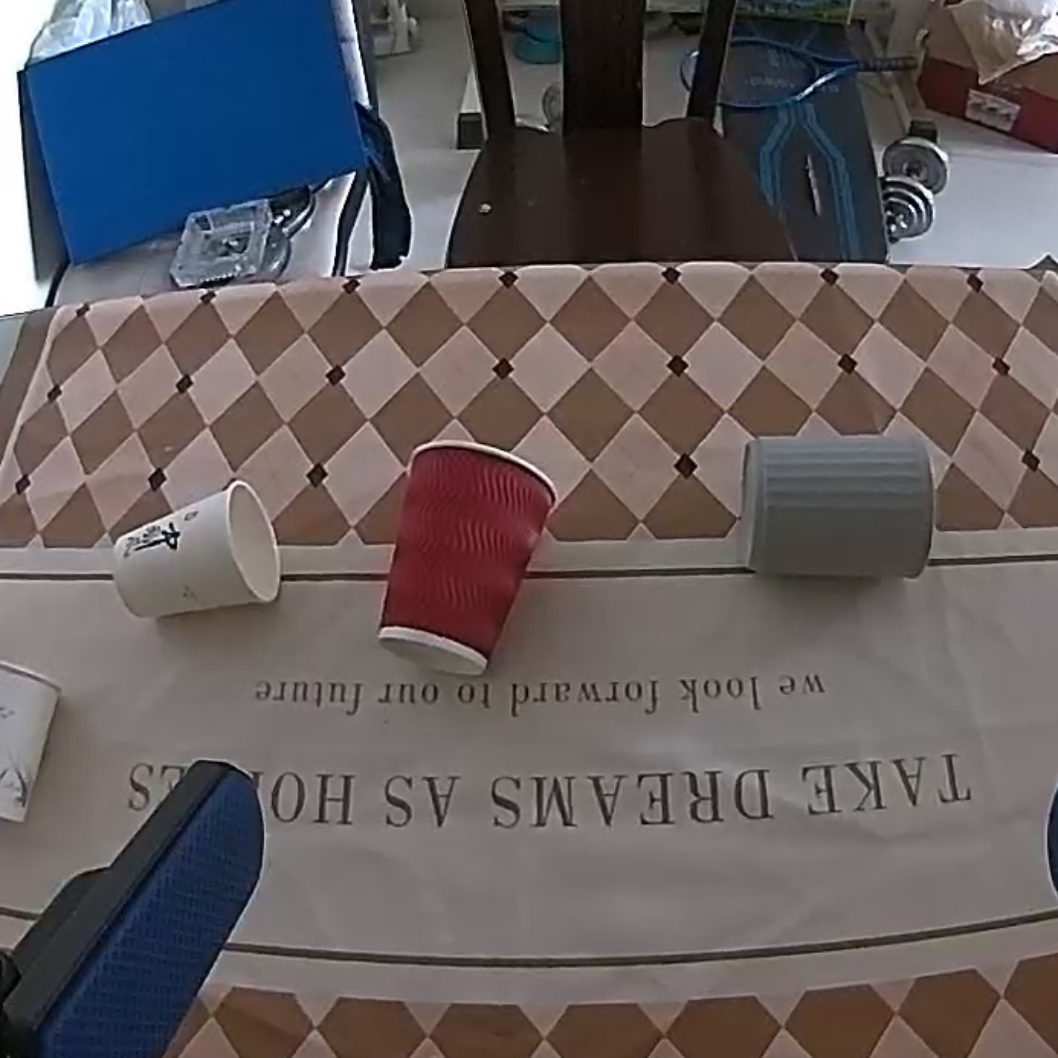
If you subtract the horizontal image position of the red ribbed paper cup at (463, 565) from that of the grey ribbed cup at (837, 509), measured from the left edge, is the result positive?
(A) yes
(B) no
(A)
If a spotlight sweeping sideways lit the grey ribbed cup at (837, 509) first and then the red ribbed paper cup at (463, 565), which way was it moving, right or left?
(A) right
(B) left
(B)
